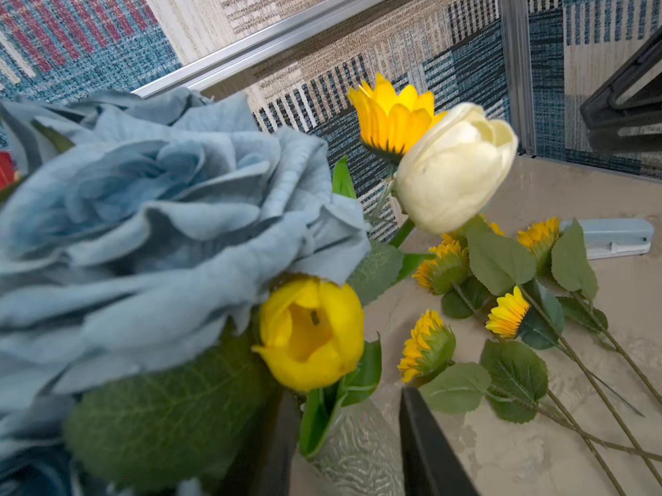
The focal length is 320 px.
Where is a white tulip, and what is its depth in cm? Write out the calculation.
Location: (452, 172)
Edge pixels: (422, 136), (489, 199)
Span in the image = √((489 - 422)² + (199 - 136)²) = 92 px
Actual span ≈ 3.3 cm
Depth = focal length × actual span / span in the image = 320 × 3.3 / 92 = 11.5 cm
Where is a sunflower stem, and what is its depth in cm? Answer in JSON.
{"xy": [584, 302], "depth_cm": 39.0}
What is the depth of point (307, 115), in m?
0.496
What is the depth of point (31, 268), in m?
0.062
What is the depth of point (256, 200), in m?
0.078
